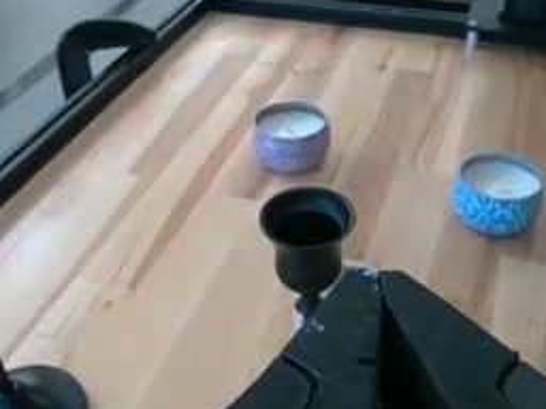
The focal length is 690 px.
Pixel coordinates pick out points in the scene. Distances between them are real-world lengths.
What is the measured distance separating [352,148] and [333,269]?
1.159ft

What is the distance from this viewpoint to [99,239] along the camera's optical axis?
0.506 metres

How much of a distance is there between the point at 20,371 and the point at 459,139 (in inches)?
15.23

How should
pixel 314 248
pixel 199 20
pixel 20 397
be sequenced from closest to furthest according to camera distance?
pixel 314 248 → pixel 20 397 → pixel 199 20

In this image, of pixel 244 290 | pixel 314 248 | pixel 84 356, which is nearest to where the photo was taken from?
pixel 314 248

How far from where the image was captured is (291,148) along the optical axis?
0.540 metres

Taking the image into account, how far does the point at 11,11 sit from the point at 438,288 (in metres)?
3.240

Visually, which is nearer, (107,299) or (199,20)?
(107,299)

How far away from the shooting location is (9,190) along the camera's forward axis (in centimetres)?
54.8

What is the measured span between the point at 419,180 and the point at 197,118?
8.45 inches

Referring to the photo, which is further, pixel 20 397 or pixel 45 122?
pixel 45 122

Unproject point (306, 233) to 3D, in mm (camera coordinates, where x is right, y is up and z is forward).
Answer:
(12, -10, 246)

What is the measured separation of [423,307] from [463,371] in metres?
0.018

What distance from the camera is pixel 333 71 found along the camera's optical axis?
0.698m

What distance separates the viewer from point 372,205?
1.710 ft

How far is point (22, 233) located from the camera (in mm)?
514

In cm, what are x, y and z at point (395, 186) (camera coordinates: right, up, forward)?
(9.6, 1.4, 53.7)

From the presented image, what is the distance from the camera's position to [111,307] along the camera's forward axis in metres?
0.451

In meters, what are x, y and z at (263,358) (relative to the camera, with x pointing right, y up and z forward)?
(-0.005, -0.091, 0.411)

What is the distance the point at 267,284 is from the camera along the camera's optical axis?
0.460m

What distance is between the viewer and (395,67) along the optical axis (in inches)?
27.45

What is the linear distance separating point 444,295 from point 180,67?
39.6 centimetres

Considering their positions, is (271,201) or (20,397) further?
(20,397)
